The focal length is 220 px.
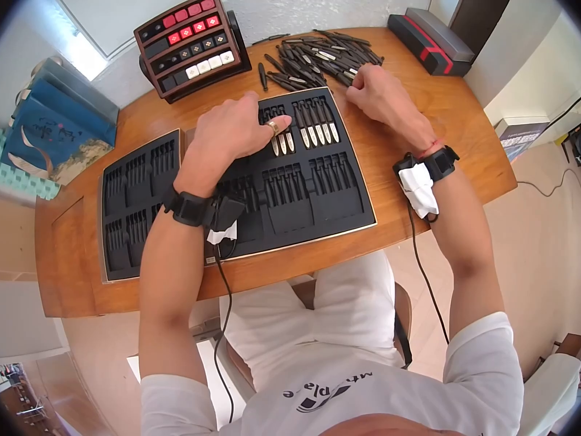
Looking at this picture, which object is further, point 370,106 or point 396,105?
point 370,106

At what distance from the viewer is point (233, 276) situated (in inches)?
12.40

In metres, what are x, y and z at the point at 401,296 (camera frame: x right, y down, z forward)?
(0.302, 0.215, 0.527)

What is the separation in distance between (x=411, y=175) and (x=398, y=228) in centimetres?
8.9

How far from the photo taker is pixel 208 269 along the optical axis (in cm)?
30.7

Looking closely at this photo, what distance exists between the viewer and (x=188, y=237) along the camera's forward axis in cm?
23.5

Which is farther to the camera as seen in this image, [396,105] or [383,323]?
[383,323]

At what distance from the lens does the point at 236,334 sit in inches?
19.27

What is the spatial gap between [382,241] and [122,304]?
505 millimetres

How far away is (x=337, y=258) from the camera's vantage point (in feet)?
1.001

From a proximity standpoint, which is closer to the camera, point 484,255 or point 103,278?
point 484,255

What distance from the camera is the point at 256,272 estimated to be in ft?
1.021

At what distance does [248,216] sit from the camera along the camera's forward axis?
0.312 m

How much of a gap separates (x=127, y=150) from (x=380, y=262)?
662 millimetres

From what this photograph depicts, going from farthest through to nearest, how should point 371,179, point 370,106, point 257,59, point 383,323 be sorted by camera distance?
point 383,323 > point 257,59 > point 371,179 > point 370,106

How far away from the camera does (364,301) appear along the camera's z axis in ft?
1.485

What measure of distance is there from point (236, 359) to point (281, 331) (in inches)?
8.44

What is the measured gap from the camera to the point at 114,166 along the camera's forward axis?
356 millimetres

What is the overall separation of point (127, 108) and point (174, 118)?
0.702 feet

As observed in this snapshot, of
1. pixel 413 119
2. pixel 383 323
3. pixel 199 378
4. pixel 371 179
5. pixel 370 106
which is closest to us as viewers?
pixel 199 378

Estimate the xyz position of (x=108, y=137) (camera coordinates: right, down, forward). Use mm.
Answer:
(-437, -191, 372)

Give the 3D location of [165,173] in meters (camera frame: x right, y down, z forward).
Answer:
(-0.219, -0.077, 0.340)

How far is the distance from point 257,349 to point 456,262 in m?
0.450
